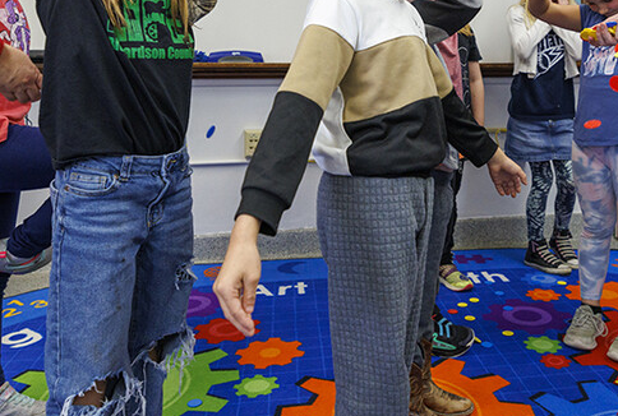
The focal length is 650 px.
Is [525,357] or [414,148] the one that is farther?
[525,357]

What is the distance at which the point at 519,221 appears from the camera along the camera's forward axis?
309 centimetres

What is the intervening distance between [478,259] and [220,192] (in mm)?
1189

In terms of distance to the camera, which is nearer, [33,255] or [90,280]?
[90,280]

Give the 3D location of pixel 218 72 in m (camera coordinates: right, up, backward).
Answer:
(-0.37, 0.59, -2.86)

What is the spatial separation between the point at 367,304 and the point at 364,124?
0.93 feet

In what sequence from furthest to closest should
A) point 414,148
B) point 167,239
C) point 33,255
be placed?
point 33,255 > point 167,239 > point 414,148

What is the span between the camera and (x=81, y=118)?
42.8 inches

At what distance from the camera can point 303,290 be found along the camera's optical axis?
2515 millimetres

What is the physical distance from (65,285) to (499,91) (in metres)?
2.40

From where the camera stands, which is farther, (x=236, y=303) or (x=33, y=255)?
(x=33, y=255)

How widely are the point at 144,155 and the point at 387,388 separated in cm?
54

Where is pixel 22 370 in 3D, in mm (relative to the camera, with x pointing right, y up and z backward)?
(-748, -422, -2036)

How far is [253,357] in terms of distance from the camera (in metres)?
1.99

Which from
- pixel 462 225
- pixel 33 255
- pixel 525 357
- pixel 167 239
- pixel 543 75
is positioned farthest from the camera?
pixel 462 225

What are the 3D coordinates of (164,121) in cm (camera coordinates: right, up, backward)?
(-23, 15, -114)

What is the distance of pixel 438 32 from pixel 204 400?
109 centimetres

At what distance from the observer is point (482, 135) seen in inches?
50.5

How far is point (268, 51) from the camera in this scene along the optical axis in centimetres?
291

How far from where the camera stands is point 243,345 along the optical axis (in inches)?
82.3

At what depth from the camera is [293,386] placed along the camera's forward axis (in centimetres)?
181

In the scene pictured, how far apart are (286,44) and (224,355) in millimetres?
1451

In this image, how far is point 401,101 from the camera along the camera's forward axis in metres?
1.03
